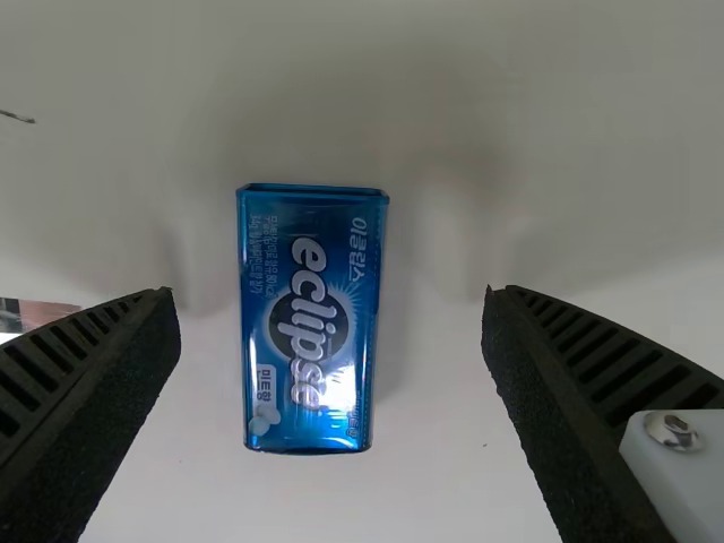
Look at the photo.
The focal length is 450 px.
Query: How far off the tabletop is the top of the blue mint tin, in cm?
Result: About 2.4 cm
